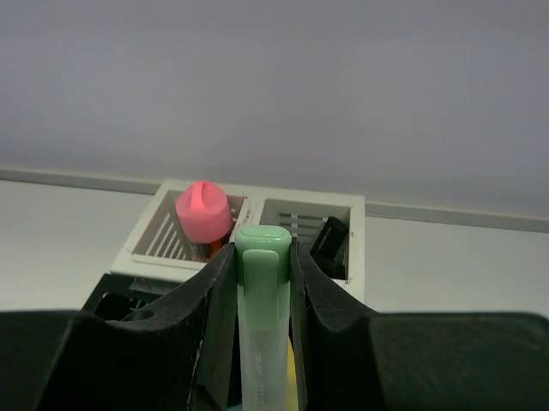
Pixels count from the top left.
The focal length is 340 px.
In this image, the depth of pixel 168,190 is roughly 12.3 in.
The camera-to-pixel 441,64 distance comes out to 13.4 in.
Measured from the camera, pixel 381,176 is 17.9 in away.
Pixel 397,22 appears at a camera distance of 12.7 in.
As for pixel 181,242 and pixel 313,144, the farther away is pixel 313,144.
